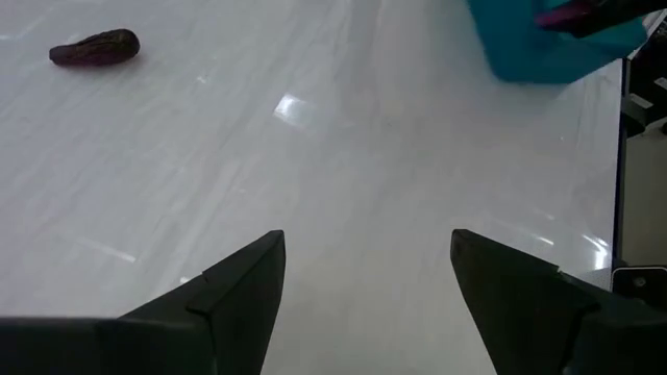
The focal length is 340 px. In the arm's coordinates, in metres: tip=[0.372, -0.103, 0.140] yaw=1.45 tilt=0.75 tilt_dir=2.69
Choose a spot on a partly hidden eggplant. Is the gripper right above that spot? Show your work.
Partly hidden eggplant: pixel (107, 48)
Spot straight below the gripper: (293, 285)
Gap right in the image ≈ -0.144 m
Gap up in the image ≈ 0.160 m
Image right, in the arm's axes = (cos(yaw), sin(yaw)) = (cos(1.45), sin(1.45)) = (0.121, 0.993)
Image up, in the arm's axes = (-sin(yaw), cos(yaw)) = (-0.993, 0.121)
Move = gap right × image right + gap up × image up = -0.144 × (0.121, 0.993) + 0.160 × (-0.993, 0.121) = (-0.176, -0.124) m
New position = tip + move = (0.372, -0.103) + (-0.176, -0.124) = (0.196, -0.227) m
Distance to move = √((-0.176)² + (-0.124)²) = 0.215 m
Lined up (within 0.02 m)? 0.215 ≥ 0.02, so no
